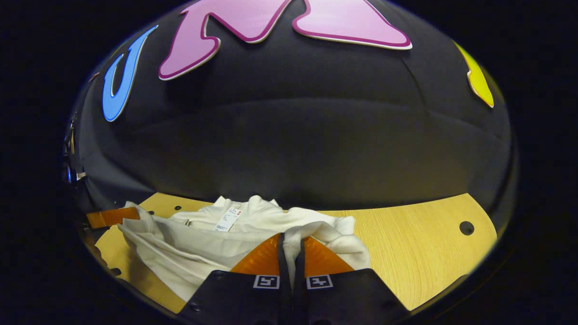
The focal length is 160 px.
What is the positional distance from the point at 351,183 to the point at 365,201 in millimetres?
80

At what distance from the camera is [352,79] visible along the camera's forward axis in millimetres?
148

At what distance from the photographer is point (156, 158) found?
289 millimetres

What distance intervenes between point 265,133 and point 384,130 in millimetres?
173

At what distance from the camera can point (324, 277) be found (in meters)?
0.06

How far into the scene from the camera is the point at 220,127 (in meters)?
0.22

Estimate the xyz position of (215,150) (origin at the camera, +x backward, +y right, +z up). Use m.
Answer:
(-0.250, -0.131, 0.025)

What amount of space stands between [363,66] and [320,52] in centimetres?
5.4

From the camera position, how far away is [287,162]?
0.25 meters

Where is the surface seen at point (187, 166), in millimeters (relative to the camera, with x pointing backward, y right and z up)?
(-291, -227, -9)

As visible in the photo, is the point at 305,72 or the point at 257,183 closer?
the point at 305,72

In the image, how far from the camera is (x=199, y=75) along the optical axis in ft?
0.51

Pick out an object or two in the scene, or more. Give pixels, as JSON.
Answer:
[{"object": "table", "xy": [410, 249]}]

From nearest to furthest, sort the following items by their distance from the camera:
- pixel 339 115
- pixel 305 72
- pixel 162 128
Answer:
pixel 305 72, pixel 339 115, pixel 162 128

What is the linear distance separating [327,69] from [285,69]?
0.162ft

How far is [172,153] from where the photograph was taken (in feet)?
0.88

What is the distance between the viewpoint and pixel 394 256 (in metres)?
0.15
